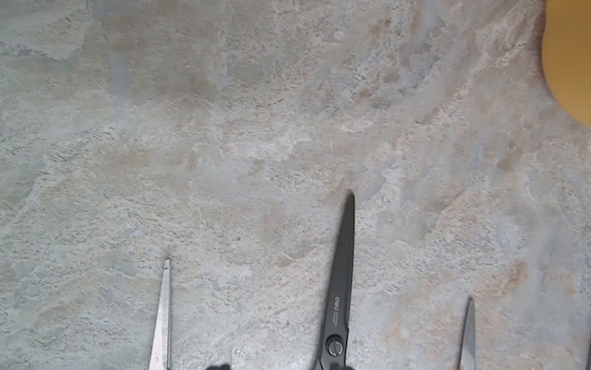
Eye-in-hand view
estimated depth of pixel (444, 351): 22.6 centimetres
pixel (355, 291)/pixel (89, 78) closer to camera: pixel (89, 78)
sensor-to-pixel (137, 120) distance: 18.8 centimetres
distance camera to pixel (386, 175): 20.8 centimetres
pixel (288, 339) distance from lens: 21.3 centimetres
